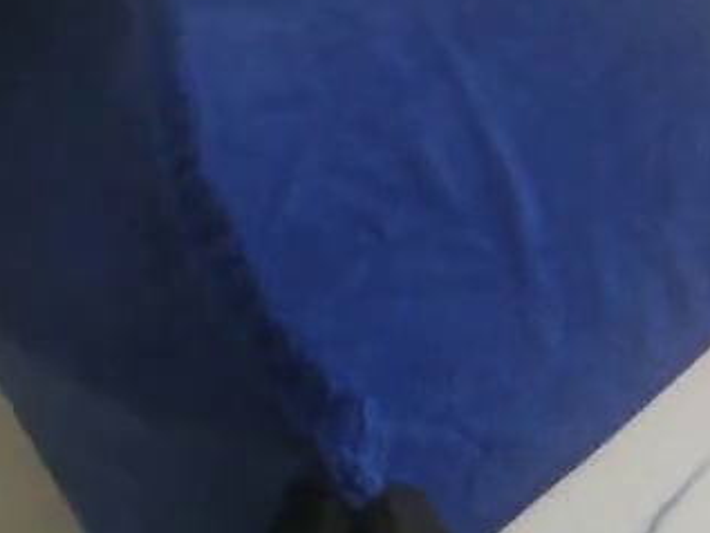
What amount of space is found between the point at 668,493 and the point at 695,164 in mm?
150

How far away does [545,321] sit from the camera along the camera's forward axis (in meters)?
0.456

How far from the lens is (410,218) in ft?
1.525

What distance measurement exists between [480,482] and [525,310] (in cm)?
7.5

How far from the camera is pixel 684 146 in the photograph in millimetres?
500

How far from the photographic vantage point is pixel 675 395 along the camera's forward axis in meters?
0.457

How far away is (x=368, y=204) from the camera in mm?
464

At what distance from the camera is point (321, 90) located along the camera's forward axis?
48.2cm

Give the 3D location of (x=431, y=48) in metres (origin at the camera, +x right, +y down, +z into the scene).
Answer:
(0.034, -0.099, 0.499)

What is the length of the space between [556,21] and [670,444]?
0.659 ft

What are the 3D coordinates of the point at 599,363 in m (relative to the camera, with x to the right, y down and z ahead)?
(0.100, 0.040, 0.454)

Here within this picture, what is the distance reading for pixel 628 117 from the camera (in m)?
0.501

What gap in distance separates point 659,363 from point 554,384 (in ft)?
0.156

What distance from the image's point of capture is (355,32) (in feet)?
1.627
